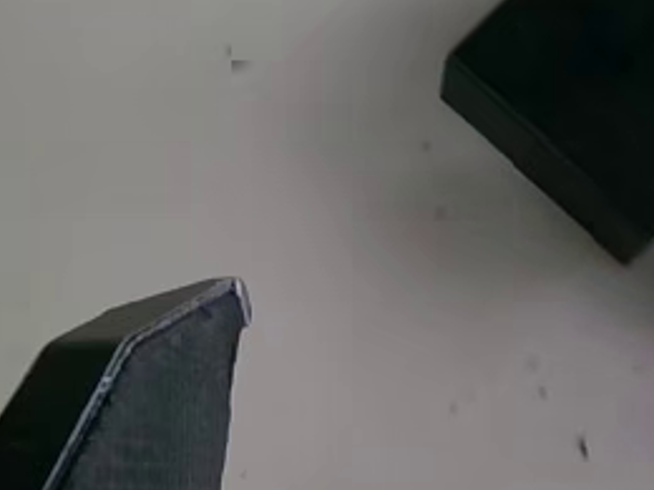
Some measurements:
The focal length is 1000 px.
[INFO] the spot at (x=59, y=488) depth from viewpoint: 7 cm
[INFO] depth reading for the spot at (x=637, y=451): 16 cm
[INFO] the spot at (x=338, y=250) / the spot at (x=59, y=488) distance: 10 cm
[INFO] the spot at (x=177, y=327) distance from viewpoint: 9 cm
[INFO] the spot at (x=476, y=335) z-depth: 16 cm
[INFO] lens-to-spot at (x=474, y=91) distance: 16 cm
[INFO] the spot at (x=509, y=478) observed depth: 16 cm
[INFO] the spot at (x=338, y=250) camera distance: 17 cm
